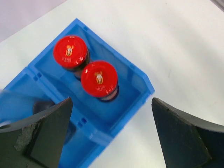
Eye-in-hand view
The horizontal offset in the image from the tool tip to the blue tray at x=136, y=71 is 5 centimeters to the right.
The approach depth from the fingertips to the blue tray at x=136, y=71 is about 11 centimeters.
